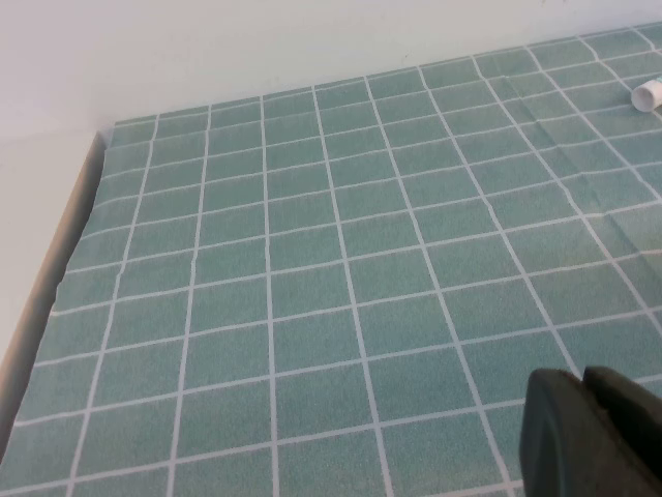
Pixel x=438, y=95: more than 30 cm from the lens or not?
Yes.
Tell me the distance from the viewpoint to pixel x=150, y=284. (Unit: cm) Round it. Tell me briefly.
Estimated at 40 cm.
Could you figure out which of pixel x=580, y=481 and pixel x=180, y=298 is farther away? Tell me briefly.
It would be pixel x=180, y=298.
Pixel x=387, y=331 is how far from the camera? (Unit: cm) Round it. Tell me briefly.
About 33 cm from the camera.
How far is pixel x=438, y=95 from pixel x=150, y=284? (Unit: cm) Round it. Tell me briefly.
Estimated: 29 cm.
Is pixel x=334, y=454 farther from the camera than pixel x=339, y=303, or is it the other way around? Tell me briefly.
The farther one is pixel x=339, y=303.
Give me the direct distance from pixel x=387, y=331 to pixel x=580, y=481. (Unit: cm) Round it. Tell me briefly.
About 26 cm, straight-line.
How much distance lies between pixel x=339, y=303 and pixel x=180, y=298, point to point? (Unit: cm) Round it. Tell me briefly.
Looks like 10 cm.
